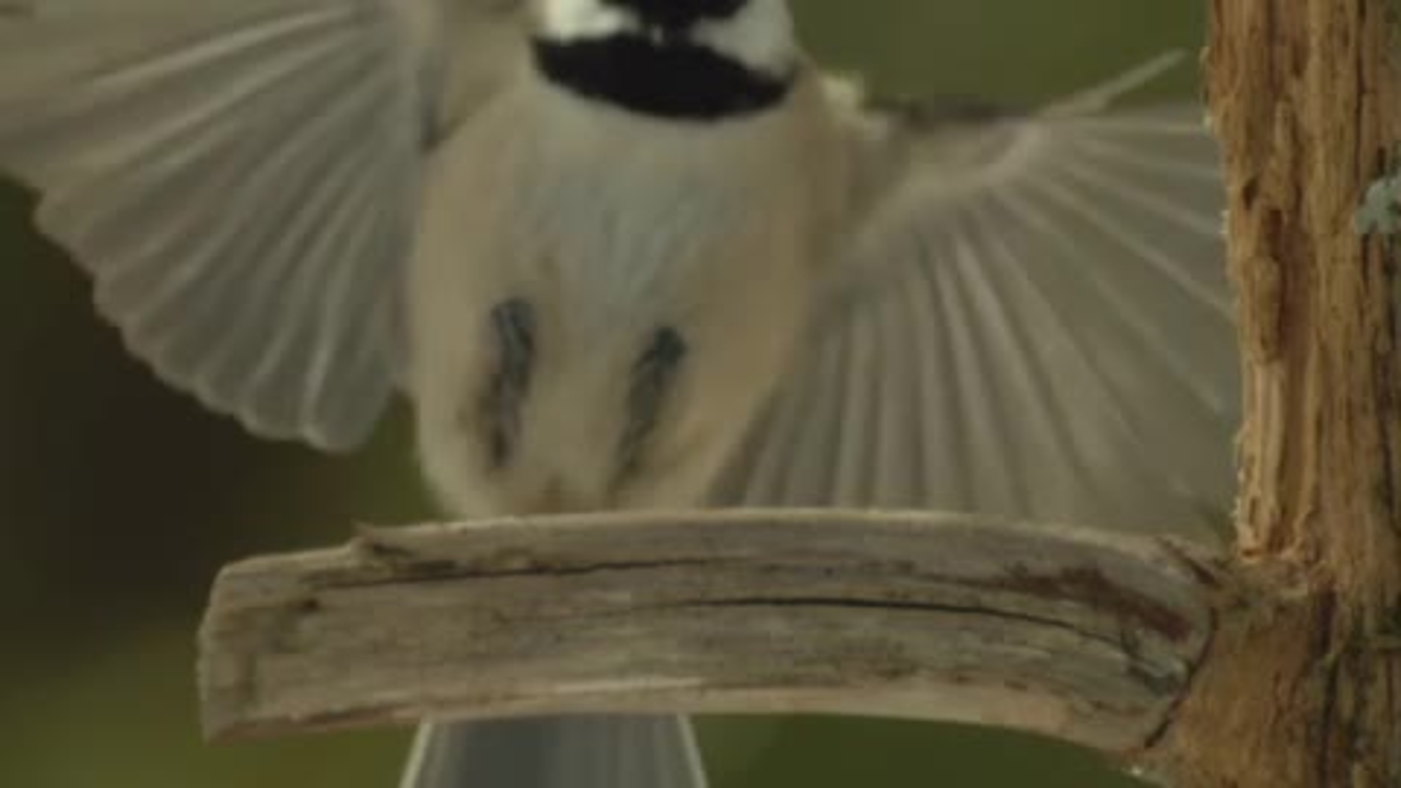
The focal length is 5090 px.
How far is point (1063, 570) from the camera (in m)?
0.539
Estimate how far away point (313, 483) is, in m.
0.785
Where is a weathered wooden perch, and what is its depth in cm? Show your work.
Pixel: (710, 626)
Edges: (202, 634), (1209, 617)
Span in the image = √((1209 − 202)² + (634 − 617)²) = 1007 px
Actual span ≈ 10.7 cm
Depth = focal length × actual span ÷ span in the image = 5090 × 10.7 ÷ 1007 = 54.1 cm
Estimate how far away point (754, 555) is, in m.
0.541
